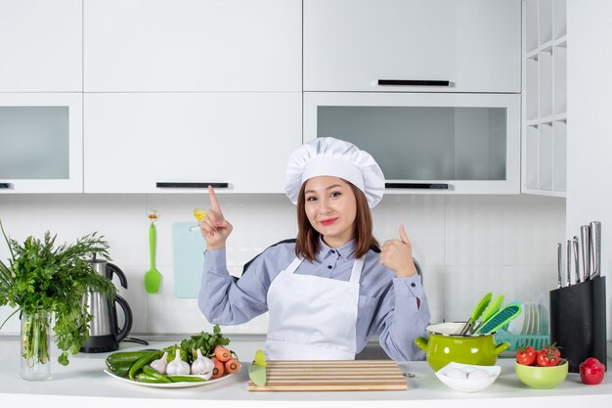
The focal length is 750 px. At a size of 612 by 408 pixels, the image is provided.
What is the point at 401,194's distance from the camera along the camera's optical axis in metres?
3.13

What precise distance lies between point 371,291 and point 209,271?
473 mm

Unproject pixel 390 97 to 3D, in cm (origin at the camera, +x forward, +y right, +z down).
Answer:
(277, 31, -40)

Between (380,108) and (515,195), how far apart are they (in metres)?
0.82

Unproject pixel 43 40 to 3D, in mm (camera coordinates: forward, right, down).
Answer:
(2748, -966, -601)

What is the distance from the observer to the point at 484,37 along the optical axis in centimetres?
281

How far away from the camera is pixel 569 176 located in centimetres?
229

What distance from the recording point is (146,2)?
9.02 feet

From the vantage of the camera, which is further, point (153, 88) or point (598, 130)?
point (153, 88)

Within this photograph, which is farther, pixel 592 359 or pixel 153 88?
pixel 153 88

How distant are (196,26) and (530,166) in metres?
1.34

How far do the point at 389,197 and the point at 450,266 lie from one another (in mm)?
400

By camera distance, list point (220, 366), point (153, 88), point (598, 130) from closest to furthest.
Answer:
point (220, 366) → point (598, 130) → point (153, 88)

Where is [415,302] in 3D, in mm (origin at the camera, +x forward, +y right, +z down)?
(1875, 276, 248)

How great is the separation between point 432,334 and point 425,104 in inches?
49.8

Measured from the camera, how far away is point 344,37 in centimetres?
276

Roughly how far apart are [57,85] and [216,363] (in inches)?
60.5

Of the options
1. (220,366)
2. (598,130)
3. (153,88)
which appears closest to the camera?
(220,366)

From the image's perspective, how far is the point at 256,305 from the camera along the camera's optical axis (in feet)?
7.60

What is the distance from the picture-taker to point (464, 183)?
283 centimetres

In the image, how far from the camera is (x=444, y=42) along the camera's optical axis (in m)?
2.78

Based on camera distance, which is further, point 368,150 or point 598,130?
point 368,150

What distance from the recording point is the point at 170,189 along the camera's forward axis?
2756mm
